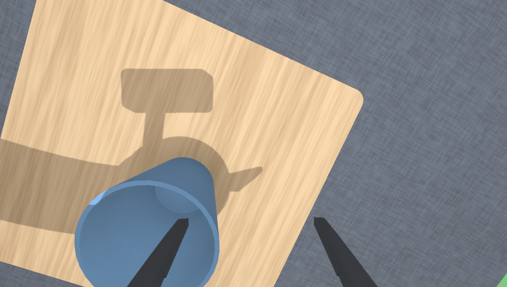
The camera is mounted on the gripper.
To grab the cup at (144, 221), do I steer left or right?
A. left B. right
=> A
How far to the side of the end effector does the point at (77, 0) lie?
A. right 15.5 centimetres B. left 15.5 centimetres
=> B
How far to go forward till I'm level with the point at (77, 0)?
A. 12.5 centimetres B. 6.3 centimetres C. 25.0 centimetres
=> A
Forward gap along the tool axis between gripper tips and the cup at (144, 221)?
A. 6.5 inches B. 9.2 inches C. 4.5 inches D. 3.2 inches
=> D
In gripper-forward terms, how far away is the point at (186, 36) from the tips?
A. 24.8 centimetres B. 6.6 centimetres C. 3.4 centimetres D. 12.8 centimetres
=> D
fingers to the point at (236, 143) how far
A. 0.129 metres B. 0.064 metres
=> A
